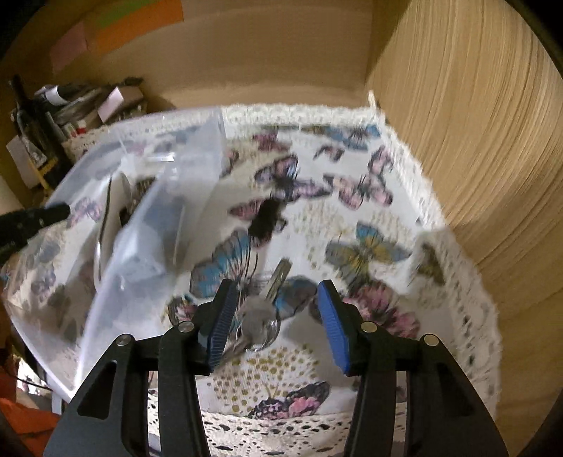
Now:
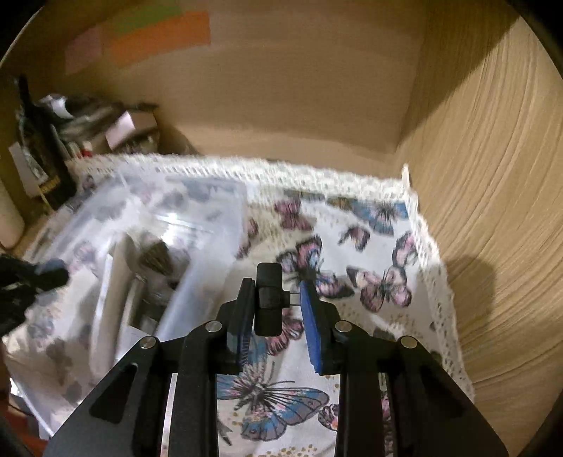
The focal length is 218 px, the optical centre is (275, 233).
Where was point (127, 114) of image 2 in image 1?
[115, 89]
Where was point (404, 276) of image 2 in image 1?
[382, 181]
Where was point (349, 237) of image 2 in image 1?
[323, 153]
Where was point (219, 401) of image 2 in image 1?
[204, 301]
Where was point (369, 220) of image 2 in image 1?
[343, 140]
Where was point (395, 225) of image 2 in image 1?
[369, 143]
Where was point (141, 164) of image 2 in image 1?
[132, 127]
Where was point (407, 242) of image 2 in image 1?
[382, 155]
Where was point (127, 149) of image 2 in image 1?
[118, 119]
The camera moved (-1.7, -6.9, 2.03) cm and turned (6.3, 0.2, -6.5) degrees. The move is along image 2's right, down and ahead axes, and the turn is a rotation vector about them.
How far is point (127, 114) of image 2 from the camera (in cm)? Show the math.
Same point in image 1: (115, 89)
Lens distortion: too large to triangulate
Depth by eye ≈ 25.0 cm
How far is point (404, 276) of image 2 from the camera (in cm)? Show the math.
Same point in image 1: (382, 181)
Lens distortion: too large to triangulate
Depth by eye ≈ 21.0 cm
